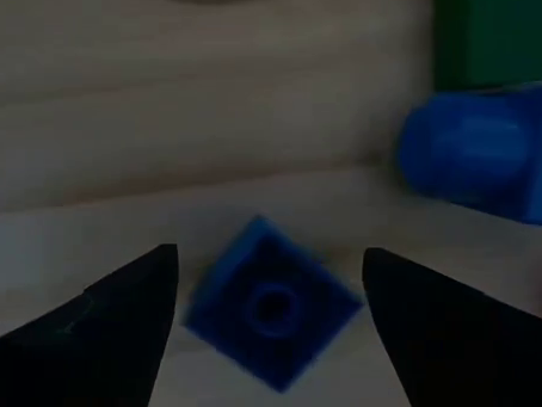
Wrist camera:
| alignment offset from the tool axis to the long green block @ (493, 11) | 5 centimeters right, 6 centimeters up |
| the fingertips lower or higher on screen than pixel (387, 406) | higher |
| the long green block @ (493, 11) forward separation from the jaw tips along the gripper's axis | 1 centimeter |
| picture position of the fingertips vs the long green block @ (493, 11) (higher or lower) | lower |
